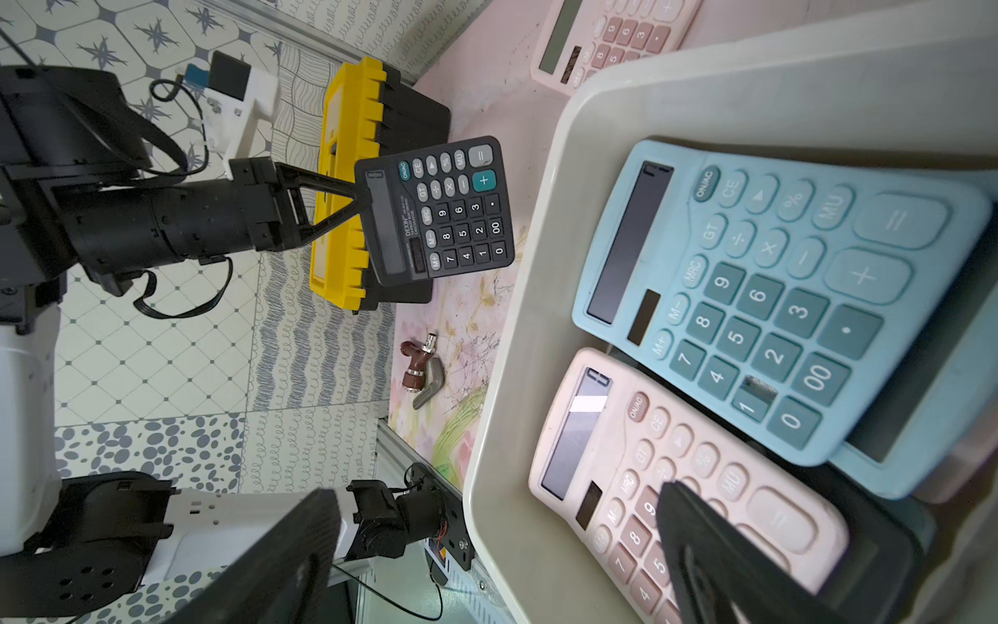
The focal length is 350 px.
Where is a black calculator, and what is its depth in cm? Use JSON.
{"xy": [438, 224], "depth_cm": 35.1}
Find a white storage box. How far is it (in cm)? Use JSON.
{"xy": [875, 89], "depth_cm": 11.7}
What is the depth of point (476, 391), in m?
0.507
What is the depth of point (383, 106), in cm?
52.6
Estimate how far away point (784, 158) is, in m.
0.182
